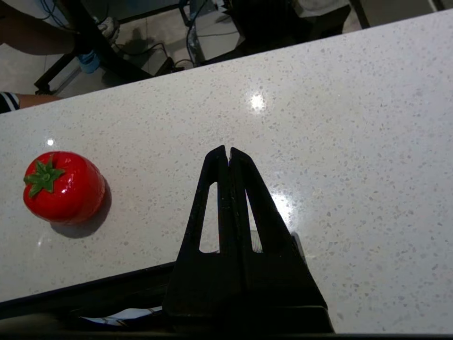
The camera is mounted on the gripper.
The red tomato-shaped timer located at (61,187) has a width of 7.5 cm.
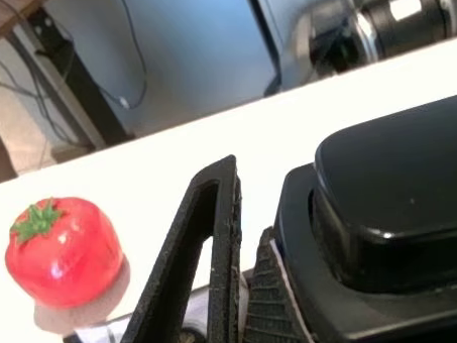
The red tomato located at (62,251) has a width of 8.1 cm.
